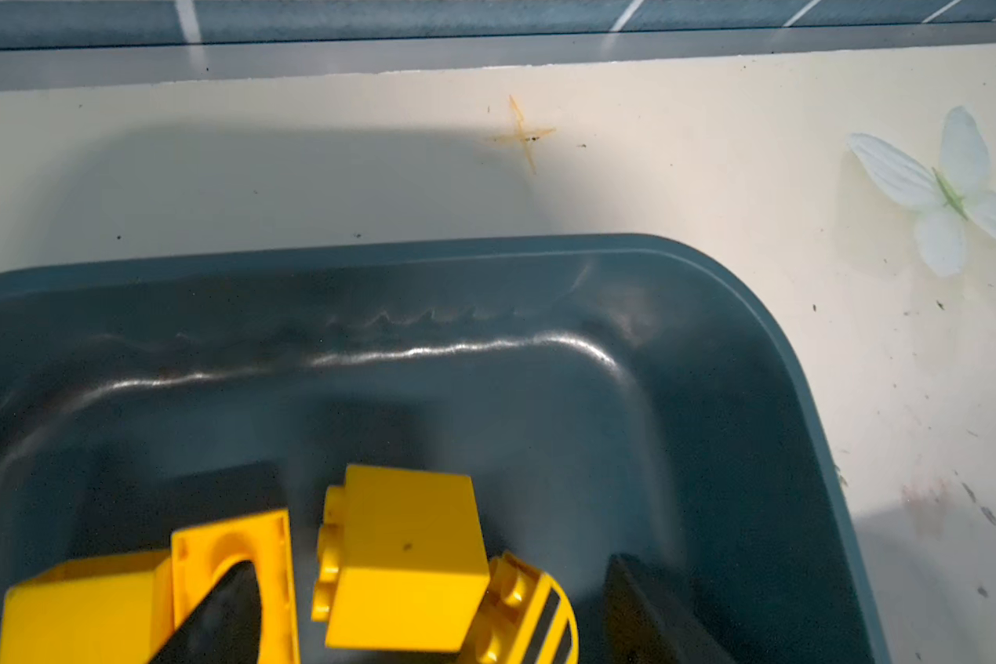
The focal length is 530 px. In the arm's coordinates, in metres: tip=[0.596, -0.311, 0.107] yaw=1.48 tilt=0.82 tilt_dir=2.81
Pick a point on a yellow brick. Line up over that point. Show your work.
Yellow brick: at (401, 587)
Where the gripper would land: (382, 544)
Offset right in the picture ≈ 0.005 m
Offset up in the picture ≈ -0.010 m
Picture right, in the arm's axes = (cos(yaw), sin(yaw)) = (cos(1.48), sin(1.48)) = (0.091, 0.996)
Picture up, in the arm's axes = (-sin(yaw), cos(yaw)) = (-0.996, 0.091)
Move = offset right · picture right + offset up · picture up = 0.005 · (0.091, 0.996) + (-0.010) · (-0.996, 0.091) = (0.010, 0.004) m
Goal = tip + move = (0.596, -0.311) + (0.010, 0.004) = (0.606, -0.307) m
Length of the move = √(0.010² + 0.004²) = 0.011 m
Lined up already (within 0.02 m)? 0.011 < 0.02, so yes
